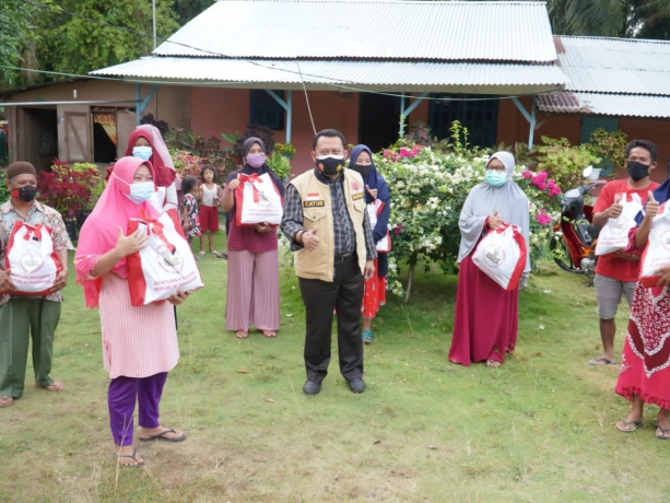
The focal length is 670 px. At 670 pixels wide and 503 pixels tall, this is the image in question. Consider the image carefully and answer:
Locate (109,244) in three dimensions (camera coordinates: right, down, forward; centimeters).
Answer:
(-118, -4, 350)

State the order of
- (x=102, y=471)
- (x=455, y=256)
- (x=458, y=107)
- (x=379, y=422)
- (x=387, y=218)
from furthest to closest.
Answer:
(x=458, y=107) > (x=455, y=256) > (x=387, y=218) > (x=379, y=422) > (x=102, y=471)

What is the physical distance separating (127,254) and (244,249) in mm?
2798

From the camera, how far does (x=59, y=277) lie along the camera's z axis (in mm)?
4605

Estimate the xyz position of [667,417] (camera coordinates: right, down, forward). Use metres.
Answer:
(2.16, 1.08, 4.32)

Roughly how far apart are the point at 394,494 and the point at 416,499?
125mm

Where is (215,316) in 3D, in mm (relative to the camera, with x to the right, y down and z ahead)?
(-1251, 683, 7003)

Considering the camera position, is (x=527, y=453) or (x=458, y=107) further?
(x=458, y=107)

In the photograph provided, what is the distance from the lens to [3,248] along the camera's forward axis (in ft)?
14.9

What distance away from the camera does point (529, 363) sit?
18.7ft

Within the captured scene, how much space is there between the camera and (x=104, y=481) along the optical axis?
11.9ft

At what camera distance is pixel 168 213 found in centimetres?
399

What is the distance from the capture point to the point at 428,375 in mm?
5394

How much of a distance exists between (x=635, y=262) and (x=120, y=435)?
3.92m

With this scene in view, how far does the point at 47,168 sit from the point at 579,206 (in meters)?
15.3

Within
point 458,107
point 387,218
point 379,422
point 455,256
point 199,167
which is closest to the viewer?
point 379,422

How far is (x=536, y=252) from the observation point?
6.85 metres

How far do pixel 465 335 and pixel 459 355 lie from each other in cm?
20

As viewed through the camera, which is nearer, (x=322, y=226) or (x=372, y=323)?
(x=322, y=226)

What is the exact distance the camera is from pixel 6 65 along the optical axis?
9323mm

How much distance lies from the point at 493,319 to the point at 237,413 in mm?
2300

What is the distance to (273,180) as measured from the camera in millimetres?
6144

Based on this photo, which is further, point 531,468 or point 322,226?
point 322,226
